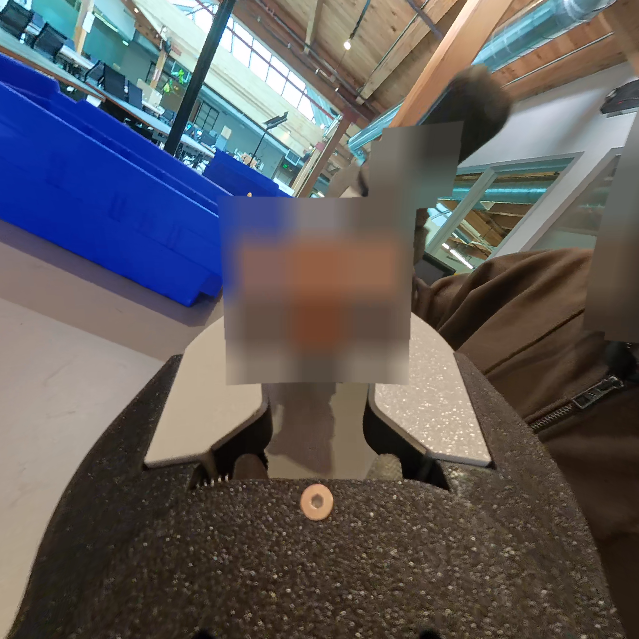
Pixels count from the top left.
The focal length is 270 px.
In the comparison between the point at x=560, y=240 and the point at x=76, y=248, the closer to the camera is the point at x=76, y=248.
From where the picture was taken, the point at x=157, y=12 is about 4.60 m away.
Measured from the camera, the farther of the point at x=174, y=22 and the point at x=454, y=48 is the point at x=174, y=22.
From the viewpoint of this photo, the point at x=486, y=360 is 0.30 m away.
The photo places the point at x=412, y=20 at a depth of 3.02 m.
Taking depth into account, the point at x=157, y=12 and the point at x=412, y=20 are 4.56 m apart.
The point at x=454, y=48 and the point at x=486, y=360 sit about 1.96 m from each other.
